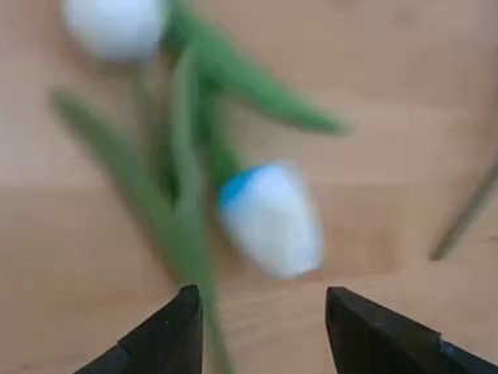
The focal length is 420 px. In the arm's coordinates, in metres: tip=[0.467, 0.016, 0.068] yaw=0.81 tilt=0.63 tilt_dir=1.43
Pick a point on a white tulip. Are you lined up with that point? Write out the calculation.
White tulip: pixel (267, 211)
Going straight down, the gripper lands at: (158, 285)
Gap right in the picture: about 0.031 m
Gap up in the picture: about 0.030 m
Picture right, in the arm's axes = (cos(yaw), sin(yaw)) = (cos(0.81), sin(0.81)) = (0.689, 0.724)
Picture up, in the arm's axes = (-sin(yaw), cos(yaw)) = (-0.724, 0.689)
Move = gap right * picture right + gap up * picture up = 0.031 * (0.689, 0.724) + 0.030 * (-0.724, 0.689) = (0.000, 0.043) m
Goal = tip + move = (0.467, 0.016) + (0.000, 0.043) = (0.467, 0.059) m
Length of the move = sqrt(0.000^2 + 0.043^2) = 0.043 m
Lined up (within 0.02 m)? 0.043 >= 0.02, so no
